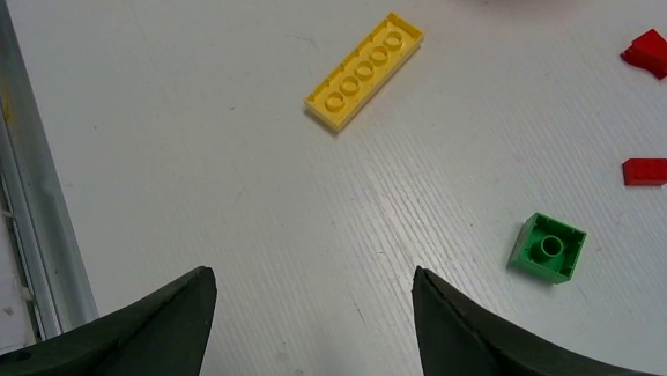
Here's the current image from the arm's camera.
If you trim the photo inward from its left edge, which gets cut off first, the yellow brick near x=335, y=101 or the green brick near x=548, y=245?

The yellow brick.

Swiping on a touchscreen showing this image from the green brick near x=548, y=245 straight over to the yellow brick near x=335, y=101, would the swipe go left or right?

Left.

